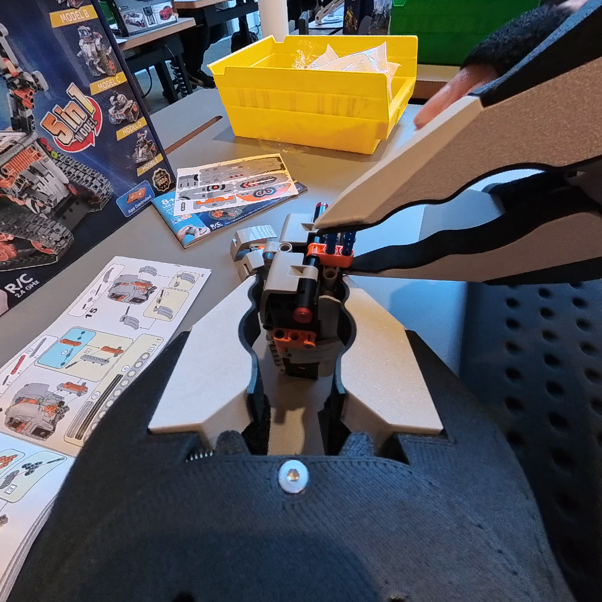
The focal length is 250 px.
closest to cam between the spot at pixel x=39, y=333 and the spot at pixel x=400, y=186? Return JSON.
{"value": "spot at pixel x=400, y=186"}
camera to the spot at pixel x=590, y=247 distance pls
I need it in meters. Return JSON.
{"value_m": 0.095}
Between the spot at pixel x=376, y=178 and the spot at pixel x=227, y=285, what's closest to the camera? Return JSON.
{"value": "spot at pixel x=376, y=178"}
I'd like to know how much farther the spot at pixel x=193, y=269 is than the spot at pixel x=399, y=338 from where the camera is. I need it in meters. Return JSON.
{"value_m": 0.189}
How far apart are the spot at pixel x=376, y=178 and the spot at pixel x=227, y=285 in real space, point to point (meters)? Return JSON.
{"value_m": 0.202}
